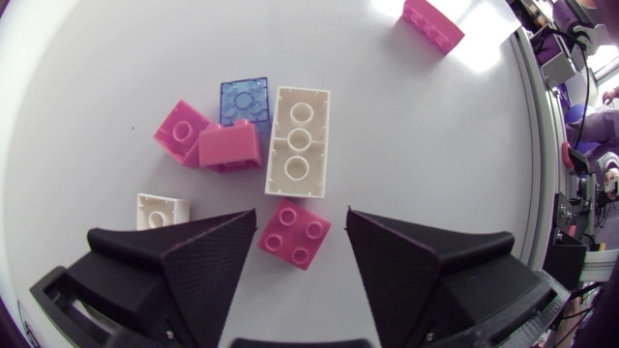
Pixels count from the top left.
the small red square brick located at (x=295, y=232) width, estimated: 30 millimetres.
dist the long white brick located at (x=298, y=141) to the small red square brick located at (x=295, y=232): 50 millimetres.
